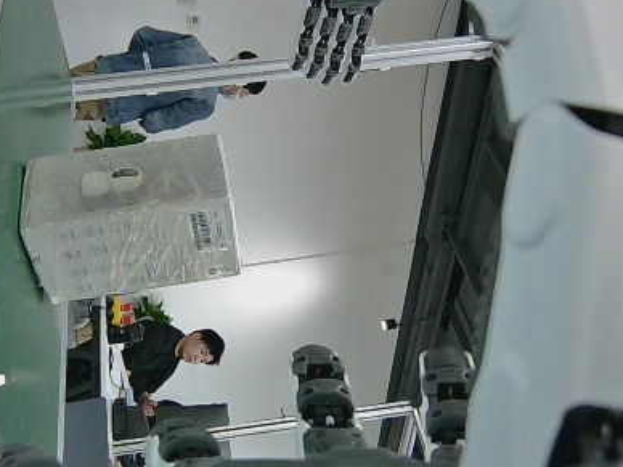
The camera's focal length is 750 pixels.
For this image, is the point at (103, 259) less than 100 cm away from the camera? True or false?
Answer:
true
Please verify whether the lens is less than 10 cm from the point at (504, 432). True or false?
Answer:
false
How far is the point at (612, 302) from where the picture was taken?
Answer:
~15.7 cm
